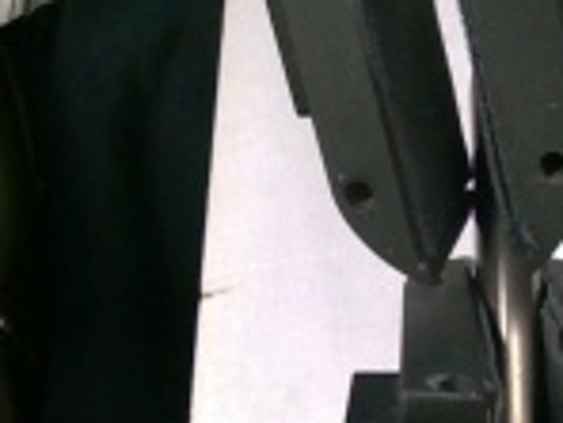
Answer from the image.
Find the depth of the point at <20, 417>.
25.4cm

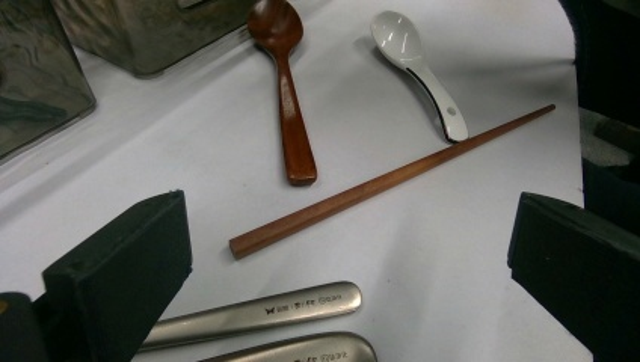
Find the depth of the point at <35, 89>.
15.0cm

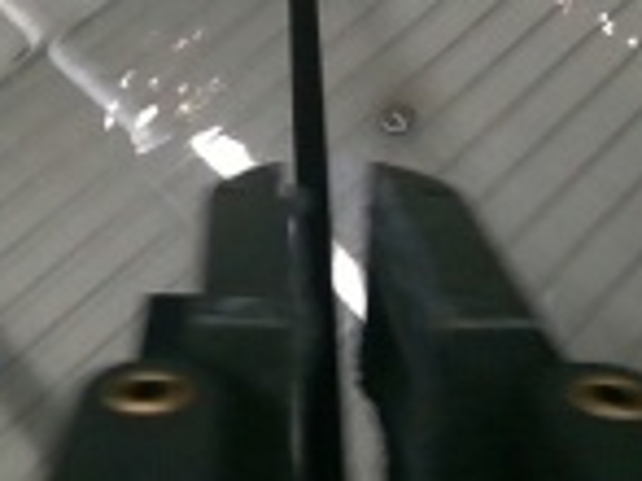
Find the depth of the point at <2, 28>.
20.6cm

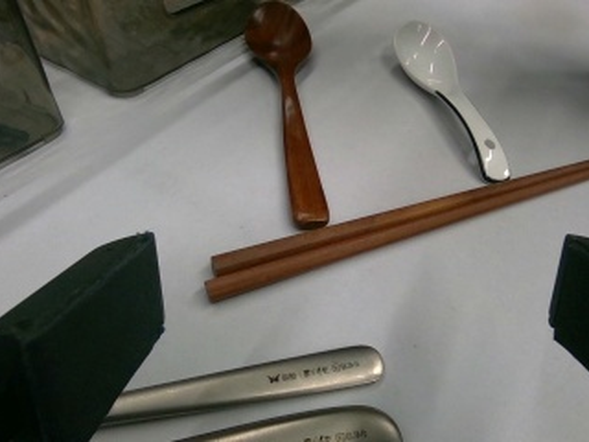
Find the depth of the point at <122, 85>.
20.9cm

